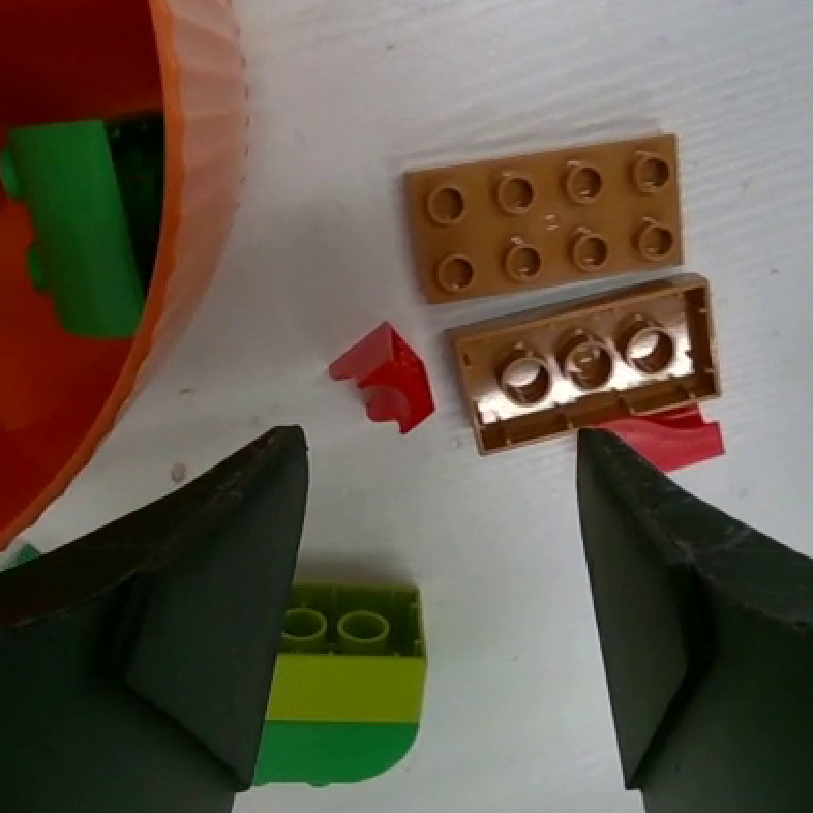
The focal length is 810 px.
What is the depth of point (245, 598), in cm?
10.9
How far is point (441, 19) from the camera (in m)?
0.183
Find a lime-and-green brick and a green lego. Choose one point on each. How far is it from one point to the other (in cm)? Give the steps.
Lime-and-green brick: pixel (342, 679), depth ≈ 19.7 cm
Green lego: pixel (79, 230), depth ≈ 11.7 cm
Gap across the image ≈ 10.0 cm
Depth gap = 19.7 − 11.7 = 8.0 cm
Total distance = √(gap across the image² + depth gap²) = √(10.0² + 8.0²) = 12.8 cm
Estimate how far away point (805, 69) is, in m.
0.196
